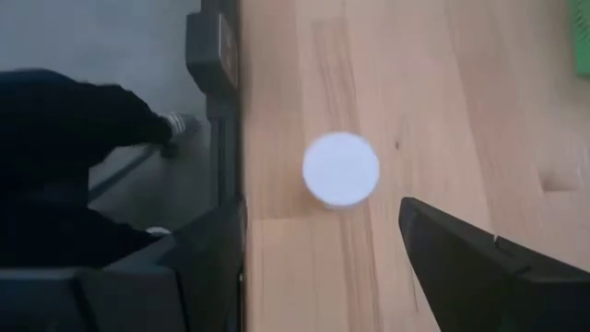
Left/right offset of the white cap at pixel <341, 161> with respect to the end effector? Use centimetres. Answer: Close to 1.8 cm to the right.
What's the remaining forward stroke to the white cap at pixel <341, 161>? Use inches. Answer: Looks like 2.9 in.
